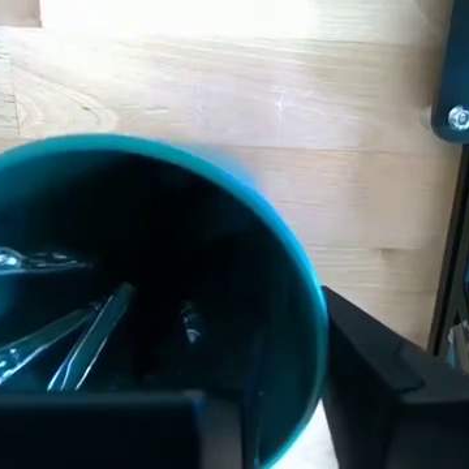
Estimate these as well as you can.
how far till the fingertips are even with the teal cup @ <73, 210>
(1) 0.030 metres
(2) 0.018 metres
(2) 0.018 metres
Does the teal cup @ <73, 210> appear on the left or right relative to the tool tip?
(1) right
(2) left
(2) left
